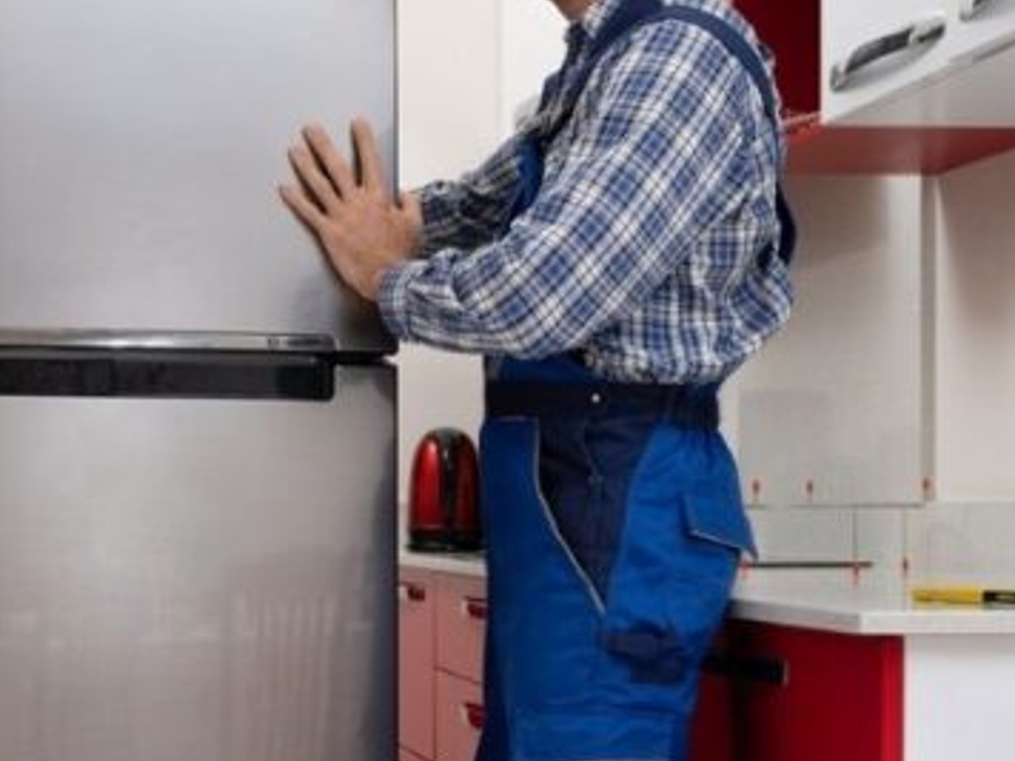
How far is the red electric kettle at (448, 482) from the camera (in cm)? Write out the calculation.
Edge pixels: (443, 427), (443, 552)
Physical size ≈ 23.4 cm
Size in the image = 552 - 427 = 125 px
Focal length ≈ 2330 px
Depth = focal length * physical size / size in the image = 2330 * 23.4 / 125 = 436.2 cm
